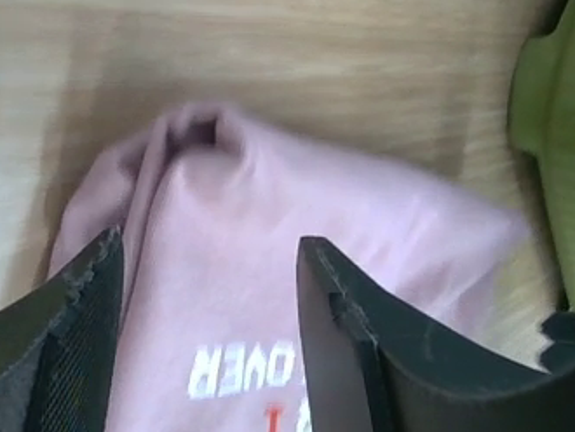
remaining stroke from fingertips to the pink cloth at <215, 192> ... 1.3 in.
